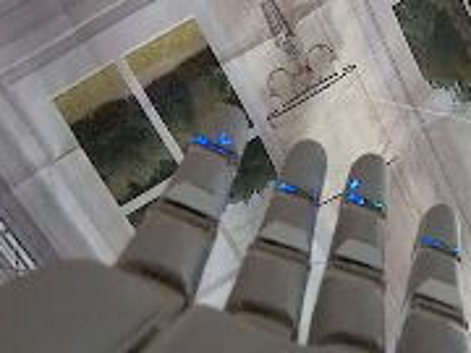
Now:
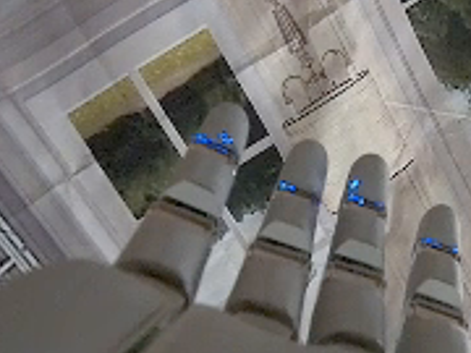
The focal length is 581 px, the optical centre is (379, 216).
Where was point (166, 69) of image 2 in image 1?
[151, 57]
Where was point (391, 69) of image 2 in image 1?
[377, 65]
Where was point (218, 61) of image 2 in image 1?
[205, 51]
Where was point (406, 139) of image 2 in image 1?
[391, 136]
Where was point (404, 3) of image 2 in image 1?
[390, 0]
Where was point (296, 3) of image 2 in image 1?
out of view
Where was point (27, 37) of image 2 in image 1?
[13, 21]
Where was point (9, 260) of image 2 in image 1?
out of view
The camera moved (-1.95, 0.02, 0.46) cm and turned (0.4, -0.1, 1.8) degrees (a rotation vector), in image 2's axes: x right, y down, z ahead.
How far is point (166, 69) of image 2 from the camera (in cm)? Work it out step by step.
Same point in image 1: (151, 57)
Lens distortion: small, but non-square pixels can throw off triangulation
Estimated depth ~ 60.1 cm
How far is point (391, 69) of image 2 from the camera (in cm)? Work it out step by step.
Same point in image 1: (377, 65)
Lens distortion: small, but non-square pixels can throw off triangulation
Estimated depth ~ 63.4 cm
